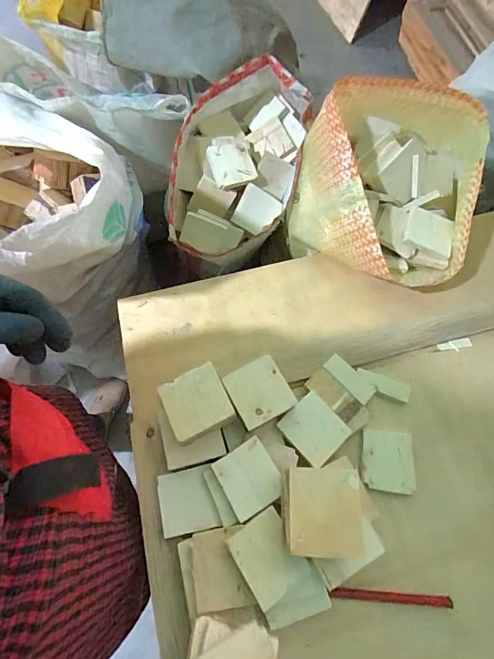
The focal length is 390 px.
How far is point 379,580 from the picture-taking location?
0.579m

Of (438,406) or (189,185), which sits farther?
(189,185)

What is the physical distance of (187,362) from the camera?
69.9cm

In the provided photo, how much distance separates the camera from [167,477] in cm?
59.3

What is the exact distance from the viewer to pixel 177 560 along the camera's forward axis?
0.555 metres

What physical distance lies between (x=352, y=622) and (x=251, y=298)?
505mm

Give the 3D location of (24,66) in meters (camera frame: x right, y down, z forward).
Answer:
(-0.580, -0.684, 0.942)

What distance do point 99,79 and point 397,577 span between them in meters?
1.348

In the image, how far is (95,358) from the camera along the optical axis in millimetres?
1152

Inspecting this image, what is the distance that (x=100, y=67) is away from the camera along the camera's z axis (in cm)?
102.5

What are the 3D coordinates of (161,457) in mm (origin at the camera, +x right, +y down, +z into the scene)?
(-135, 198, 616)

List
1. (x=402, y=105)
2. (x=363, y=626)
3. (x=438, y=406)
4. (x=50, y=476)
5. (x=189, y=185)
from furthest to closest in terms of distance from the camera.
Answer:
(x=189, y=185) > (x=402, y=105) > (x=438, y=406) > (x=363, y=626) > (x=50, y=476)

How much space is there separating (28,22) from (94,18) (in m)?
0.246

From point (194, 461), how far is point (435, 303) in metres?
0.508

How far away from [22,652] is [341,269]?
647 millimetres

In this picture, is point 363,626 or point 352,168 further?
point 352,168

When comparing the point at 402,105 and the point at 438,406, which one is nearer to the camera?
the point at 438,406

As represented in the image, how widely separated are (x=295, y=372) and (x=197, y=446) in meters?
0.205

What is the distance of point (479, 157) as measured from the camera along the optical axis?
0.711m

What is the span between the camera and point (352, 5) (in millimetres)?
2102

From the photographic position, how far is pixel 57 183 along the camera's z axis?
78.1 centimetres

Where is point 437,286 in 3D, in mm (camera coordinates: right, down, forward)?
(347, -80, 724)

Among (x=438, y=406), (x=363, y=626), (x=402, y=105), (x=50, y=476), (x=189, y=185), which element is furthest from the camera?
(x=189, y=185)
